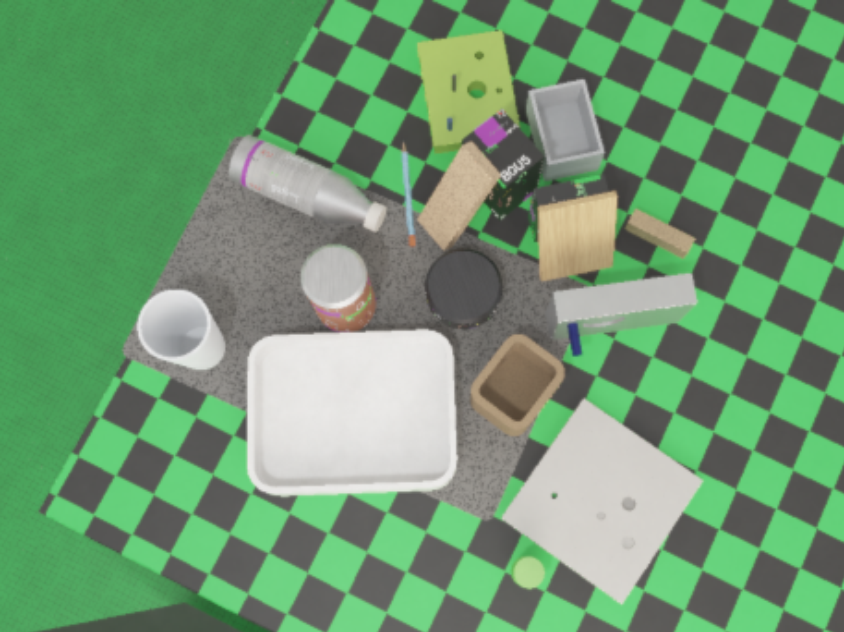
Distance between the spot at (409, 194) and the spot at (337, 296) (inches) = 7.8
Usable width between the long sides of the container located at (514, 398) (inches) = 2.2
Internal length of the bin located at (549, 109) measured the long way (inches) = 3.2
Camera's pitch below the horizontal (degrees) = 76
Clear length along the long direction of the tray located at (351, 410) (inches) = 8.0
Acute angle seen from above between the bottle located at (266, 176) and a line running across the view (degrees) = 25
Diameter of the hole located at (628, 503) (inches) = 0.6
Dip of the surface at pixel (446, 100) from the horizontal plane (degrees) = 1
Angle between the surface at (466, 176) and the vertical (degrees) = 30
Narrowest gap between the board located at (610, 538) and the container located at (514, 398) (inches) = 1.2
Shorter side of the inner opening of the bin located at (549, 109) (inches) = 2.2
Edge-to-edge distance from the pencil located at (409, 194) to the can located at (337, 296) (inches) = 2.5
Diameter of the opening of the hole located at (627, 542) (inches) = 0.5
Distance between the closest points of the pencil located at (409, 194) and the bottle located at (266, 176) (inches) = 1.0
